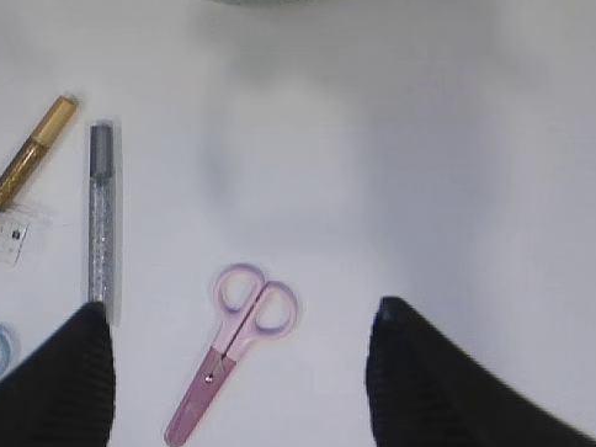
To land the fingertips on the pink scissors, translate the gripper 0.6 cm right, 15.5 cm down and 19.9 cm forward.
